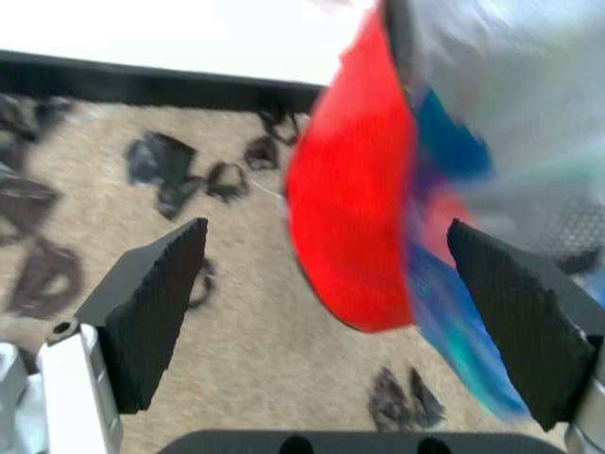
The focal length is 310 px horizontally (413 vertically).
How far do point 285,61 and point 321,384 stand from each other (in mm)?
358

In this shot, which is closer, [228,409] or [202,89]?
[228,409]

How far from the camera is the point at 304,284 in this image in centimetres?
43.7

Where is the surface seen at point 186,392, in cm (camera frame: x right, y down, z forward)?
(-12.5, 13.6, 33.3)

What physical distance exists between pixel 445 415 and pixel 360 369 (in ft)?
0.468

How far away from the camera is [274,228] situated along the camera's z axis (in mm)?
454

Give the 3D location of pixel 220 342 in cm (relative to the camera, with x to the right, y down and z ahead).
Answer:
(-9.6, 10.4, 36.7)

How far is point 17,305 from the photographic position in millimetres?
311

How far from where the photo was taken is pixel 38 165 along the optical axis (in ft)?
1.205

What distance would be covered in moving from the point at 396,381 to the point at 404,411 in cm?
3.0

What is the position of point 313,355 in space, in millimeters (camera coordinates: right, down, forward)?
(17, 126, 402)

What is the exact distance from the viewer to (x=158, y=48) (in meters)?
0.398

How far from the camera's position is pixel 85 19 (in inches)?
13.58

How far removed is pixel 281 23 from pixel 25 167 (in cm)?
34.5

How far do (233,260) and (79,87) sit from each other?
10.45 inches

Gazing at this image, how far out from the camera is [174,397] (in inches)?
12.87

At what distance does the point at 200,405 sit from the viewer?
1.094 ft

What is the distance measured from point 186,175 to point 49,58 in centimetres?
18.4

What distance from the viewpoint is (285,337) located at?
39.8cm
